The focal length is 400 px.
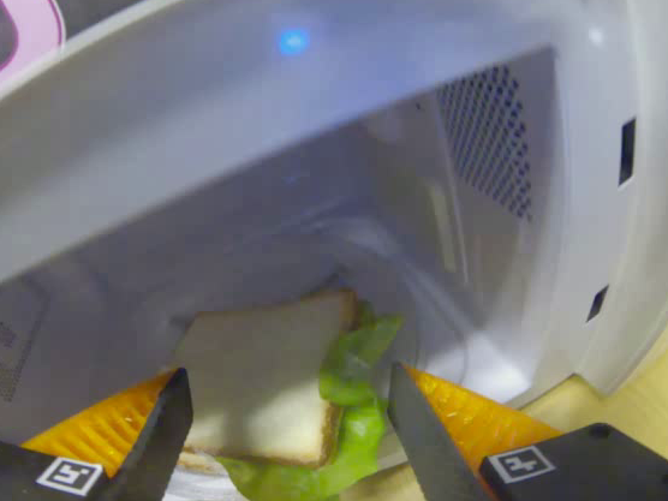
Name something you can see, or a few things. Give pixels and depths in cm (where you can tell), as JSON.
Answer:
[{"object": "sandwich", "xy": [281, 398], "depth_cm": 17.6}, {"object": "microwave oven", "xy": [666, 133]}]

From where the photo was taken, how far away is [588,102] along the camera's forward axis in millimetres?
73

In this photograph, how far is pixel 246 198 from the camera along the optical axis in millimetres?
373

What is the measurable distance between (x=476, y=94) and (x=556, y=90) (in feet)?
0.126

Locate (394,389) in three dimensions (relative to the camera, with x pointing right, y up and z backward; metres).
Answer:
(0.026, -0.065, -0.148)

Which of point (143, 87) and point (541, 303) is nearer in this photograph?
point (143, 87)

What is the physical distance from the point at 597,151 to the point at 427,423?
0.103 m

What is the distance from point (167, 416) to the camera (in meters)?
0.110

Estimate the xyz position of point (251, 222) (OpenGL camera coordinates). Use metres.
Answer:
(-0.081, 0.031, -0.376)

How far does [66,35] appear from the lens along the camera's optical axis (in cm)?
30.7

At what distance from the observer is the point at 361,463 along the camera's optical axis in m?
0.151

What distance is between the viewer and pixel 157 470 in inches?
3.51

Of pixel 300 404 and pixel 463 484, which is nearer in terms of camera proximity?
pixel 463 484

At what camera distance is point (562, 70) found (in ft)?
0.218

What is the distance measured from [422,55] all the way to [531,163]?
0.213 ft

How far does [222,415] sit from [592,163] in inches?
7.71

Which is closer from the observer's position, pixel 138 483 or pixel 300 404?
pixel 138 483

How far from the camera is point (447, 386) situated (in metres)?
0.126
